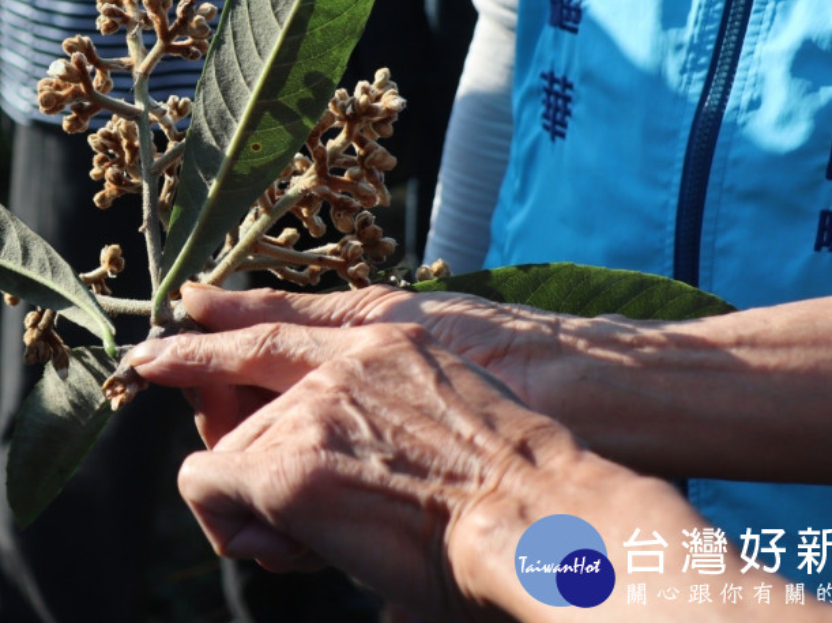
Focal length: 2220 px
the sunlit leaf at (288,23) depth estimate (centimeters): 77.1
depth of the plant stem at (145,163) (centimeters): 80.3
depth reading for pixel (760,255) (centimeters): 87.1
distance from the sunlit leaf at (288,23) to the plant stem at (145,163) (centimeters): 7.6
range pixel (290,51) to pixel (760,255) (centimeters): 22.8
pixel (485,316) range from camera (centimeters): 78.8
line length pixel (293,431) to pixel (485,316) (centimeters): 9.2
